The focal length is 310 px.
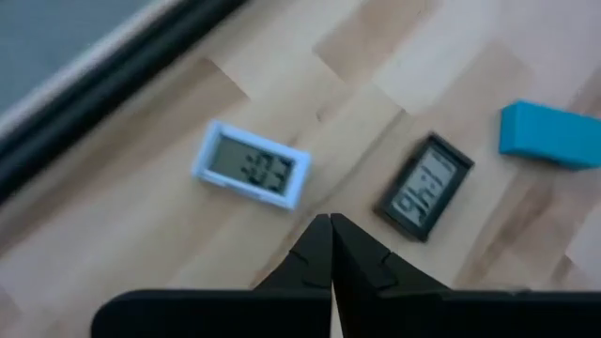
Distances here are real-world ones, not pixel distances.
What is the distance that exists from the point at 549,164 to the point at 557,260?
6.5 centimetres

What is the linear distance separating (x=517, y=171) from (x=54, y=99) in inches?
11.49

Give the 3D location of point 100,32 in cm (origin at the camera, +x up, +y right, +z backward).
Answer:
(8.6, -12.5, -18.6)

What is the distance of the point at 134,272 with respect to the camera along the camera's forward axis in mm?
170

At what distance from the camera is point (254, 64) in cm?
20.1

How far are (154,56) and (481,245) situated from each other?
9.28 inches

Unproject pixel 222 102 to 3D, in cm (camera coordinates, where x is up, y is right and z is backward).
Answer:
(4.4, -5.2, -19.4)

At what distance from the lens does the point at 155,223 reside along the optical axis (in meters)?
0.176

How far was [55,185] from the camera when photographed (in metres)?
0.174

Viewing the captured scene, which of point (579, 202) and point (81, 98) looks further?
point (579, 202)

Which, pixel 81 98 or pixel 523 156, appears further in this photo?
pixel 523 156

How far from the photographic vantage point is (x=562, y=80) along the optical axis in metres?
0.227

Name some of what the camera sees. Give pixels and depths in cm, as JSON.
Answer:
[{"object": "dark display", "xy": [424, 189], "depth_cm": 18.6}, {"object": "white display", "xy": [252, 176], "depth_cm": 17.6}, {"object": "teal block", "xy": [549, 133], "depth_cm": 19.9}]

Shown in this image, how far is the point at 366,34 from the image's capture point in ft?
0.706

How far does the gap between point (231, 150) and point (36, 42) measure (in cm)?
13.7

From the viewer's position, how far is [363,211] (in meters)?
0.192

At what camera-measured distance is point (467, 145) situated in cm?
20.8
